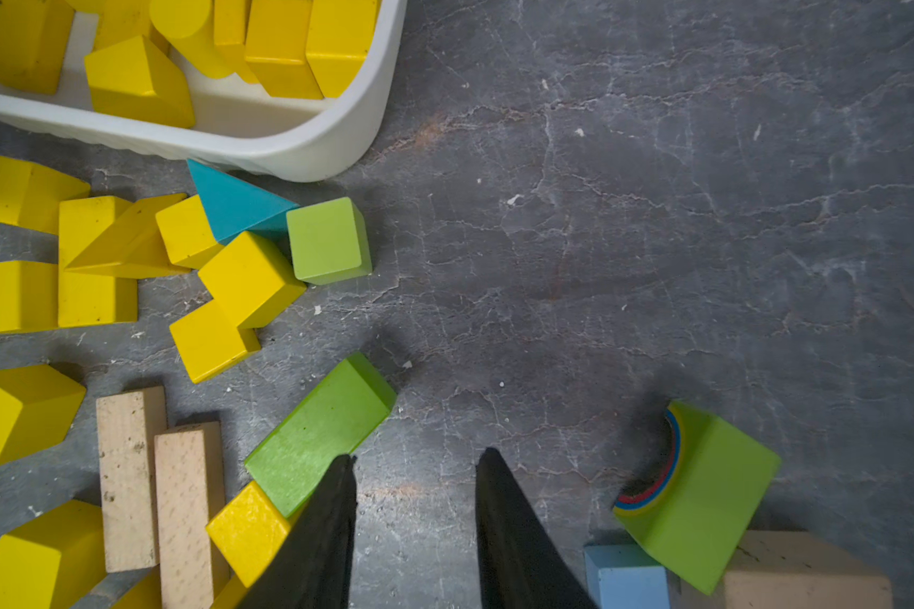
How far to the side of the end effector does the yellow cube lie? Use centimeters. -> left by 6.9
camera image wise should i go up or down to be aiming at the yellow cube -> down
How far ahead of the fingertips, along the gripper's axis, is the yellow cube? Use centimeters. Leave out the unit. -> 2.7
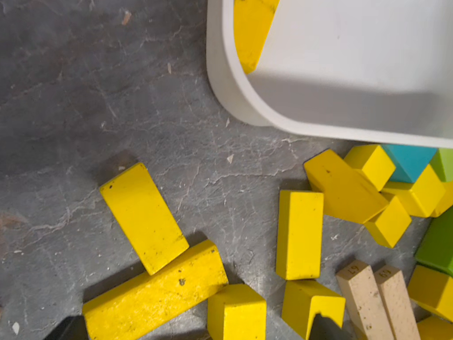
How far to the side of the end effector does the long yellow bar lie? Use centimeters. -> left by 2.4
How far ahead of the fingertips, along the gripper's axis, is the flat yellow slab? Use centimeters. Leave out the unit. -> 8.9
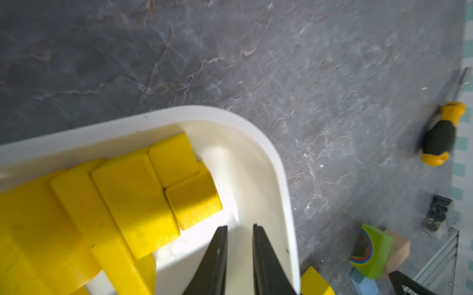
How far to the side of the end effector does the white tub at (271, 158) lie? Use centimeters. -> right by 1.7
How far ahead of the fingertips, along the gripper's axis, is the yellow building blocks? Use centimeters. Leave out the unit. -> 0.9
